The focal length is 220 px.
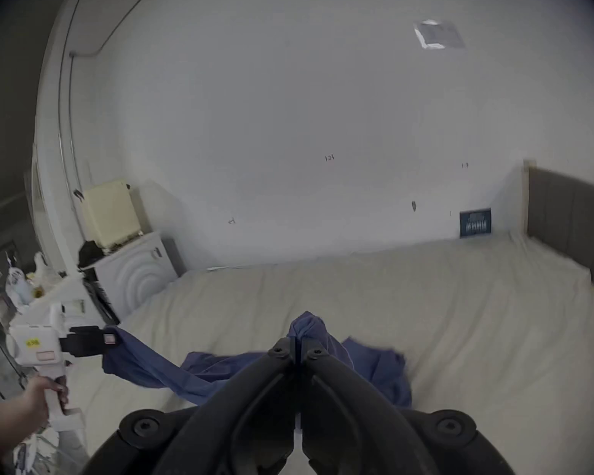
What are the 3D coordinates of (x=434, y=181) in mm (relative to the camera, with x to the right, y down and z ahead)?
(601, -250, 807)

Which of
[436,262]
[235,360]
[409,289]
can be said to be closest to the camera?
[235,360]

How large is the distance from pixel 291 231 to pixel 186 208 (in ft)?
2.519

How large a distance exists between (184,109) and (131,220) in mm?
909

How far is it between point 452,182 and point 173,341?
129.8 cm

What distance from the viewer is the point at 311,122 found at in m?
0.899

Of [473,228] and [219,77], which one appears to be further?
[219,77]

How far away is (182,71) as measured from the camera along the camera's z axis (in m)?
0.977

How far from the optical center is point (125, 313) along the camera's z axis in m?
0.991

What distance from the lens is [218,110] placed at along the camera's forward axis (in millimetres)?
1013

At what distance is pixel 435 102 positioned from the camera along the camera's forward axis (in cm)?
68.2

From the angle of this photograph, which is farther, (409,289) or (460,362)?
(409,289)

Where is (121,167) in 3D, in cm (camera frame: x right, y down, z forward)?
(-158.4, -64.8, 147.8)

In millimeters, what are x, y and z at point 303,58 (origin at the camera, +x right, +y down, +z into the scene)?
(29, -836, 785)

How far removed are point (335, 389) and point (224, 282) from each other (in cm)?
105.9

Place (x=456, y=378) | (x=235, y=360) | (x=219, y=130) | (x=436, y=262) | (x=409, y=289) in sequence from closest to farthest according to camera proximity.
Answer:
(x=456, y=378) → (x=235, y=360) → (x=409, y=289) → (x=436, y=262) → (x=219, y=130)

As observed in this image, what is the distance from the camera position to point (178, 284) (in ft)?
3.853

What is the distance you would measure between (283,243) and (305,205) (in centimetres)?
25.4

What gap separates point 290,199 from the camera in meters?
1.069

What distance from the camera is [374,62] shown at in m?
0.701

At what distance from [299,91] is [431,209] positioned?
2.645 feet

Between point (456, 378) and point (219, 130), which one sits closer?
point (456, 378)

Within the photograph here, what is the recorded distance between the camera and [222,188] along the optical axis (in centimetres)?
118.4
